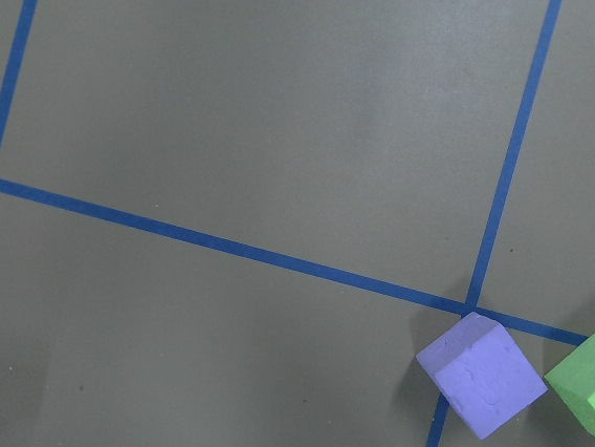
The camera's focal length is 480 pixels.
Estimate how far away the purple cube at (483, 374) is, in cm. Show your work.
True size ~ 7.6 cm
Opposite edges: (449, 329), (514, 415)
Size in pixels = sqrt((514 - 449)**2 + (415 - 329)**2) = 108 px
Depth = focal length * true size / size in pixels = 480 * 7.6 / 108 = 33.8 cm
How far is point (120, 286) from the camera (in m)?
0.37
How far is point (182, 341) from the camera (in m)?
0.38
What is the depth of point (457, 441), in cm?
39.4
